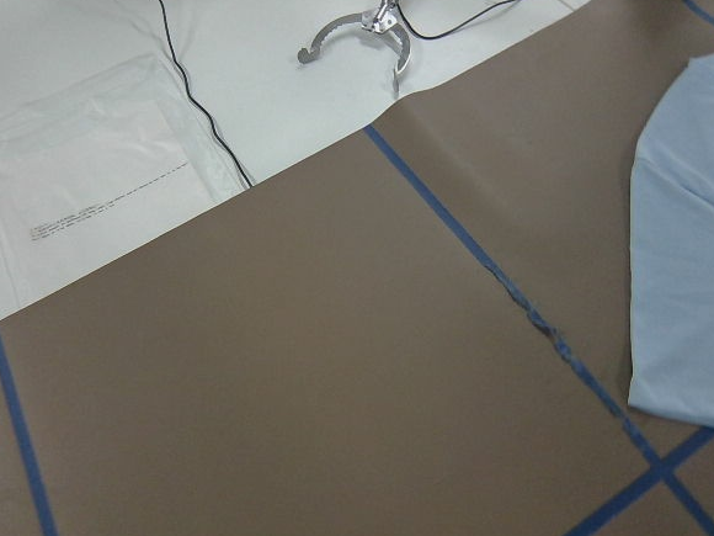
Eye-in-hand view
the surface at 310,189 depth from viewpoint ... 55.9cm.
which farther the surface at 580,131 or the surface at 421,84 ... The surface at 421,84.
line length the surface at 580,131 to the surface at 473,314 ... 23.2cm.
